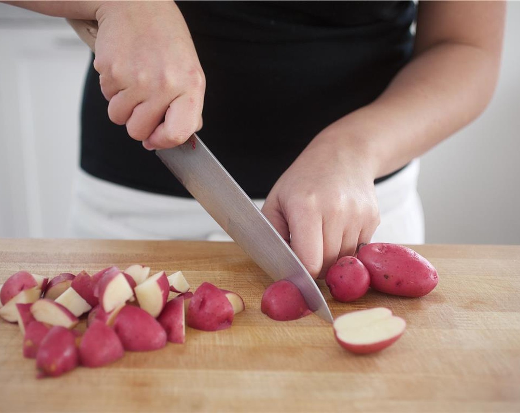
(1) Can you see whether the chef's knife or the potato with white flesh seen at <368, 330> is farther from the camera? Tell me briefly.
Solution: I think the chef's knife.
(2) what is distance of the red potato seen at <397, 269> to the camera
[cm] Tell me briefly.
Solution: It's about 69.7 cm away.
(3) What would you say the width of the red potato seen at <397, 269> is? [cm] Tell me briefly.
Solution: 4.0 cm, roughly.
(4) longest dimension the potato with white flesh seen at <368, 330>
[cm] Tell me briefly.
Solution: About 5.2 cm.
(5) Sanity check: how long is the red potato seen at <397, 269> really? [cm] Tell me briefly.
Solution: around 6.7 cm
